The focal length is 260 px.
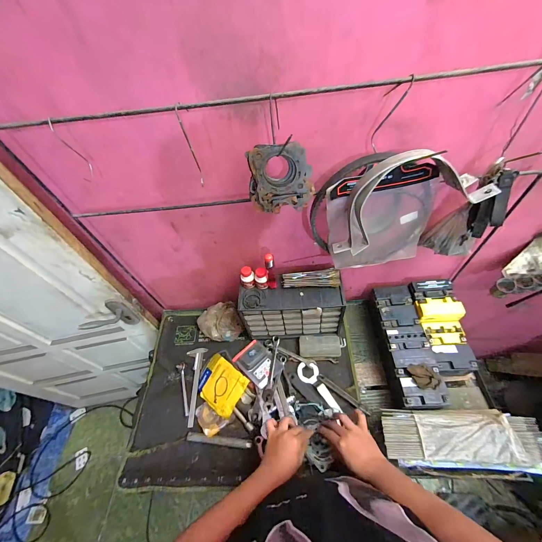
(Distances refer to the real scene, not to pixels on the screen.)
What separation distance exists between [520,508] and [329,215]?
58.62 inches

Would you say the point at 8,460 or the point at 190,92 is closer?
the point at 190,92

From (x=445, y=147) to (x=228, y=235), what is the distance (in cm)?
51.8

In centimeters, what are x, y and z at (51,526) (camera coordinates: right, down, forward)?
(-100.9, 117.2, 119.8)

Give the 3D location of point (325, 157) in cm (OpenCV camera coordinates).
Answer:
(10.9, -22.8, 52.5)

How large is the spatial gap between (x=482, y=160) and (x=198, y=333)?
35.09 inches

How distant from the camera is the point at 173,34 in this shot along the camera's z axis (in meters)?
0.378

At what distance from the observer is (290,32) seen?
1.248 feet

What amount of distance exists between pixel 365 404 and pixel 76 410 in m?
1.594

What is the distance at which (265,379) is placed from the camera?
776mm

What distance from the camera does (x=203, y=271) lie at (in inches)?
33.09

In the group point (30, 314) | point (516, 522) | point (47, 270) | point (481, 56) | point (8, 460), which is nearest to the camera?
point (481, 56)

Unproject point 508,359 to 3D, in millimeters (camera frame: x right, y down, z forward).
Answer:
(1136, 424, 1246)

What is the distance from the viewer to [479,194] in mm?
474

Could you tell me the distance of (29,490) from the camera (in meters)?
1.283

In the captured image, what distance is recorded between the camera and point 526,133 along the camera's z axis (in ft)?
1.673

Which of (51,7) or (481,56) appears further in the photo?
(481,56)

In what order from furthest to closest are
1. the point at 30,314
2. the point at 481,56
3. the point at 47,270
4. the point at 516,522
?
the point at 516,522, the point at 30,314, the point at 47,270, the point at 481,56

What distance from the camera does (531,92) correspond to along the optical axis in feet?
1.412

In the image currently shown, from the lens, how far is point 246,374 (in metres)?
0.766

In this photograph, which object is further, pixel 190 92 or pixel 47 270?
pixel 47 270

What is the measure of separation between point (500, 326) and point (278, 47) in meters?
1.484

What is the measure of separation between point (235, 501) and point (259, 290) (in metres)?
0.456
